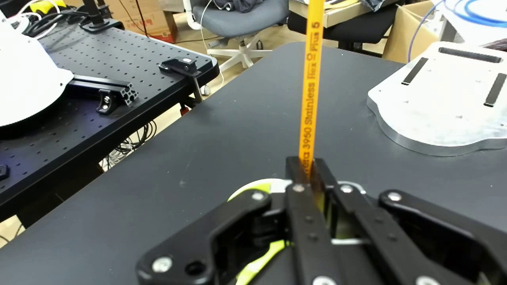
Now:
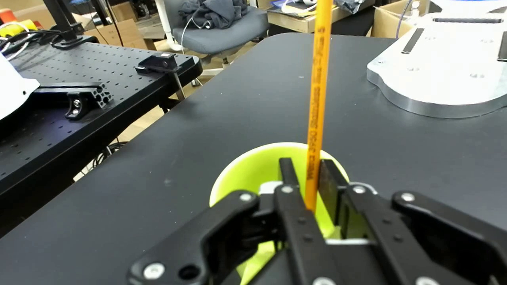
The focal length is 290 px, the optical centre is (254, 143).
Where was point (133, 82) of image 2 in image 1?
[156, 80]
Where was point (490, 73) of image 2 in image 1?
[474, 117]
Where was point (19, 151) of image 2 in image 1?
[57, 139]
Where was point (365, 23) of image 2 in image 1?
[385, 22]
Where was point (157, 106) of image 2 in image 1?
[177, 104]
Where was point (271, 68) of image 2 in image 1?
[283, 80]
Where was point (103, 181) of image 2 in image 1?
[127, 175]
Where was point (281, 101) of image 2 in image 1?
[287, 117]
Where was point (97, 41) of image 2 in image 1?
[122, 26]
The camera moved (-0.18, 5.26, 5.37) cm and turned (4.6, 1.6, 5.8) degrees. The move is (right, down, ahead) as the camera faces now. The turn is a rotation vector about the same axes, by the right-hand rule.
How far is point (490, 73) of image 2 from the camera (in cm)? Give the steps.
Same point in image 1: (474, 117)
Lens distortion: small
Corrected for the turn = (474, 117) rotated by (-4.6, -1.6, -5.8) degrees = (458, 120)
Shift in y = 120 - 73 = 47 px
Pixels from centre = 120 - 143 = -23 px
Depth = (focal length * move down - pixels from centre * move ahead) / shift = (290 * 5.26 - (-23) * 5.37) / 47 = (1525.4 - (-123.51)) / 47 = 1648.91 / 47 = 35.1 cm
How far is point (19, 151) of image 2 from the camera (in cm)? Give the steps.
Same point in image 1: (57, 139)
Lens distortion: small
Corrected for the turn = (57, 139) rotated by (-4.6, -1.6, -5.8) degrees = (46, 183)
Shift in y = 183 - 151 = 32 px
Pixels from centre = 183 - 143 = 40 px
Depth = (focal length * move down - pixels from centre * move ahead) / shift = (290 * 5.26 - 40 * 5.37) / 32 = (1525.4 - 214.8) / 32 = 1310.6 / 32 = 41.0 cm
